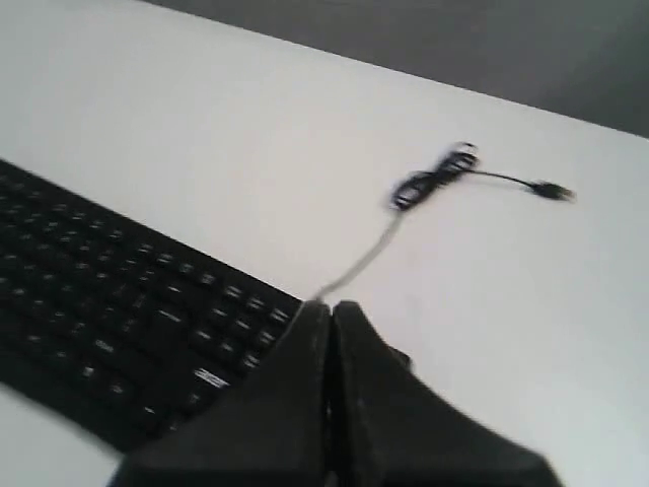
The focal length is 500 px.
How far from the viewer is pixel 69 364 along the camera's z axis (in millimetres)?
323

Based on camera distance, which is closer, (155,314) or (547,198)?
(155,314)

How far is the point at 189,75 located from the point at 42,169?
188 millimetres

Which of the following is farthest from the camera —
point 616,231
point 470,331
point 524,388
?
point 616,231

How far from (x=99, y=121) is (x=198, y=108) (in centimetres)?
9.6

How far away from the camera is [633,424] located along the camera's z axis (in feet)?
1.05

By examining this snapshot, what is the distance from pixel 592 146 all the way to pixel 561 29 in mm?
250

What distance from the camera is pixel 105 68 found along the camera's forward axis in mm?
563

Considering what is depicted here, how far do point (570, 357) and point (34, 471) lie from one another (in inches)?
13.65

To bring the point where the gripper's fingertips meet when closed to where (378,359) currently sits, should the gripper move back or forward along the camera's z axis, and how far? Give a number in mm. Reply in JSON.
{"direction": "back", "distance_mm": 34}

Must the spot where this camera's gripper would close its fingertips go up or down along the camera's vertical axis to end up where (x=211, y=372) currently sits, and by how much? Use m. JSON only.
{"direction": "down", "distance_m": 0.062}

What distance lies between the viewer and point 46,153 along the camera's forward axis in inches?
18.43

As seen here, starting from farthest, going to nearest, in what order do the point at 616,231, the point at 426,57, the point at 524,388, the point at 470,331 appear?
1. the point at 426,57
2. the point at 616,231
3. the point at 470,331
4. the point at 524,388

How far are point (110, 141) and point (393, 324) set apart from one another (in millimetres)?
320

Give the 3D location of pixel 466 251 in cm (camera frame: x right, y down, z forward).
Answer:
(11.7, 2.2, 40.8)

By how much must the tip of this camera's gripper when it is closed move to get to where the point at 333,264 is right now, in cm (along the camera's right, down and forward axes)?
(0.6, -0.2, 27.4)

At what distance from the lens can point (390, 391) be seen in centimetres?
7.5

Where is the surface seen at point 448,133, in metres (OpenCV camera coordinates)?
(0.126, -0.092, 0.506)

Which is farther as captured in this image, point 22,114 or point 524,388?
point 22,114

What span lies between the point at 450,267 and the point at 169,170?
10.31 inches

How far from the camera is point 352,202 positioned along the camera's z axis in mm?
439

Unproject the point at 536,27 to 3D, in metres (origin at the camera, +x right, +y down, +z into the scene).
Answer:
(0.284, -0.261, 0.672)

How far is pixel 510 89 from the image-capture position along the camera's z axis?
0.74 m

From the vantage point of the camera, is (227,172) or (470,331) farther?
(227,172)

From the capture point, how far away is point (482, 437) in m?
0.06

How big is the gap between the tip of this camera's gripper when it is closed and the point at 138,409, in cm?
23.3

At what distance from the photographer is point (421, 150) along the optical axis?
19.19 inches
